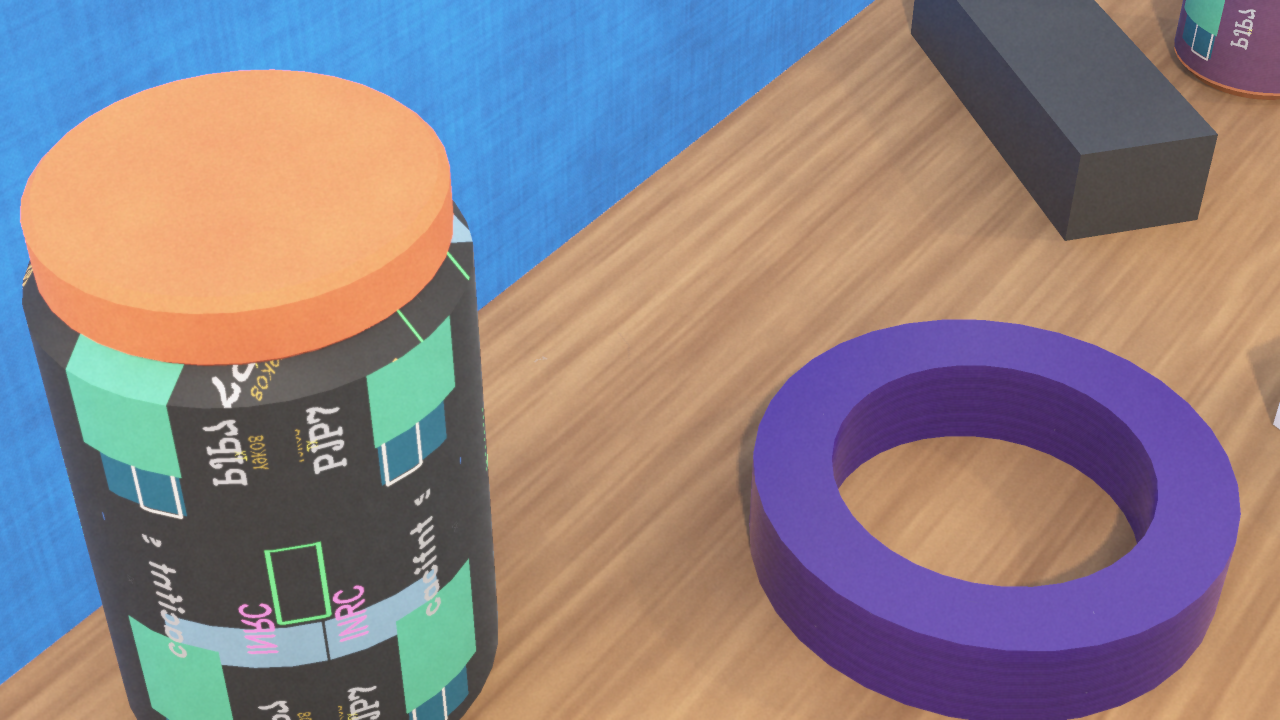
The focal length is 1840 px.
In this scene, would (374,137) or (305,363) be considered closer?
(305,363)

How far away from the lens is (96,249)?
0.318m

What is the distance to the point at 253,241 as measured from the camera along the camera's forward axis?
320mm

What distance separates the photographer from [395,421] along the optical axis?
1.097ft

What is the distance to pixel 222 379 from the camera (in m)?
0.317

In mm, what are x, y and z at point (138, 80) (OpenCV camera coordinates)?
(-170, -95, 625)

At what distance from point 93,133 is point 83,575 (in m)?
0.390

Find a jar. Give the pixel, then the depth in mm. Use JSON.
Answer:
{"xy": [269, 398], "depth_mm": 317}

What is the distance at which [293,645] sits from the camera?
0.356 metres

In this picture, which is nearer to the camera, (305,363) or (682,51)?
(305,363)

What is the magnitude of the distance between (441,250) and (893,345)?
6.62 inches

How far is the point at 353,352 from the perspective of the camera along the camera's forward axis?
1.059 ft

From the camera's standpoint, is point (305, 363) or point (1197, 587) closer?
point (305, 363)

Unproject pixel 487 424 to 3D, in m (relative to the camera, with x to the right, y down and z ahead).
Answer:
(-0.040, 0.017, 0.481)

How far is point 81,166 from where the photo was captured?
1.107ft

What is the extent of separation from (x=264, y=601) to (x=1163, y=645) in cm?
19.5

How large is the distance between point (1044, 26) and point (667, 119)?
1.222ft

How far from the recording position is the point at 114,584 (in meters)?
0.362
